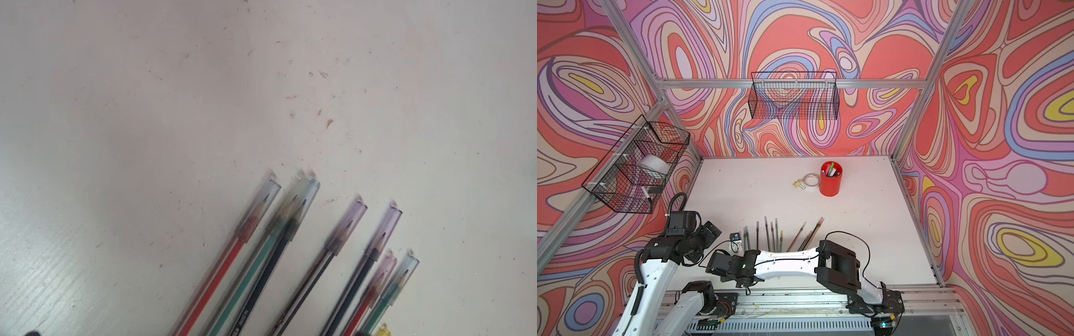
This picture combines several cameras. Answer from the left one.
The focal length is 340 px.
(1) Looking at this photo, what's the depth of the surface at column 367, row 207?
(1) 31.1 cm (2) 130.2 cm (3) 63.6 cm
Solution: (1)
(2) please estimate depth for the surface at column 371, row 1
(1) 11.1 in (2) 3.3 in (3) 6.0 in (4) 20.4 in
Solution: (1)
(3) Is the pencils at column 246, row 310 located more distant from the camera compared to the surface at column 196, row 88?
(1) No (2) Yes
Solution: (2)
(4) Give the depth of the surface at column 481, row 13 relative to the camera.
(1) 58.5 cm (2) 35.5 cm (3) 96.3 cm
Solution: (2)
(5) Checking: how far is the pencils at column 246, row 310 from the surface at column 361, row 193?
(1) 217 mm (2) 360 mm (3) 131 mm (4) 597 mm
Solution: (3)
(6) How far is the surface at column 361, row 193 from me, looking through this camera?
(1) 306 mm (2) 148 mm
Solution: (1)
